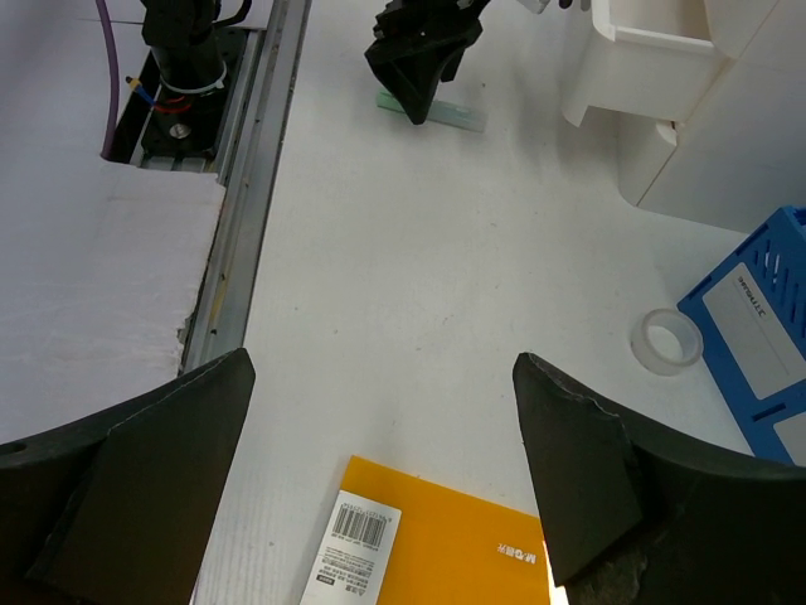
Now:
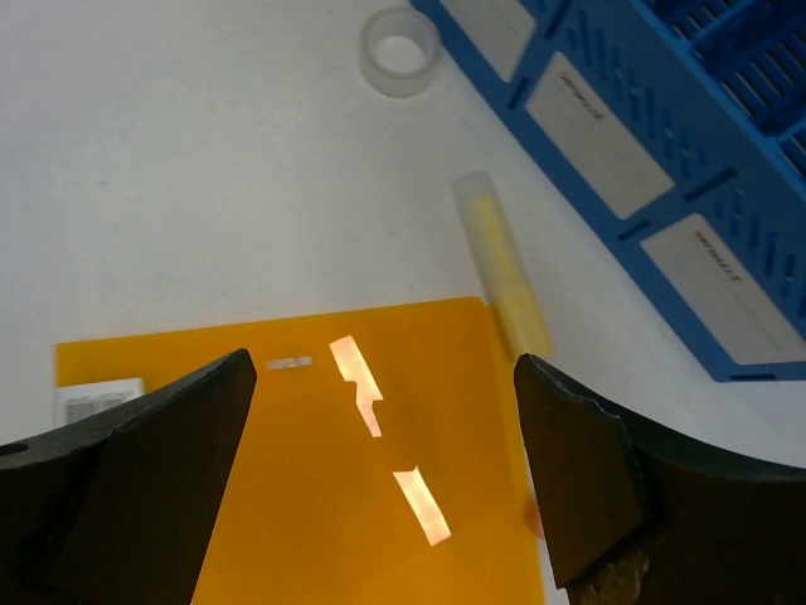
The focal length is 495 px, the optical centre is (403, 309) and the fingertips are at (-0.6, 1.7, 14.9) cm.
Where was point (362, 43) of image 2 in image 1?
[642, 324]
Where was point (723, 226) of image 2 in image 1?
out of view
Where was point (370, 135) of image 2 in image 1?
[625, 392]
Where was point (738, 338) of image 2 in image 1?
out of view
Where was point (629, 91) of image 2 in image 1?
out of view
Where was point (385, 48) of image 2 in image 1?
[654, 332]
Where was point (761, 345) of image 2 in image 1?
out of view
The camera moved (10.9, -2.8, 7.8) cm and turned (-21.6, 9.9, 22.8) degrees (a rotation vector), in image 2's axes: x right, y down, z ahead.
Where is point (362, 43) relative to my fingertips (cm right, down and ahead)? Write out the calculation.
In image 1: (642, 324)
Lens distortion: small
Without the rotation = (642, 324) rotated by (21.6, -9.9, -22.8) degrees = (511, 57)
Parallax in x = 511 - 362 = 149 px
Pixels from centre = 511 - 403 = 108 px
Depth = (focal length * move right - pixels from centre * move ahead) / parallax = (495 * 10.9 - 108 * 7.8) / 149 = (5395.5 - 842.4) / 149 = 4553.1 / 149 = 30.6 cm
Right of the camera: about -2.6 cm
Down from the camera: about -16.6 cm
Offset = (right, down, depth) - fingertips = (-2.6, -16.6, 30.6) - (-0.6, 1.7, 14.9) = (-2.0, -18.3, 15.7) cm
Between the fingers? no
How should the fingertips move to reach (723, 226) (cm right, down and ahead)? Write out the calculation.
In image 1: out of view, so can't triangulate
Depth: about 22.3 cm
Right of the camera: about 14.6 cm
Down from the camera: about -3.8 cm
Offset = (right, down, depth) - fingertips = (14.6, -3.8, 22.3) - (-0.6, 1.7, 14.9) = (15.2, -5.5, 7.4) cm
Between the fingers? no
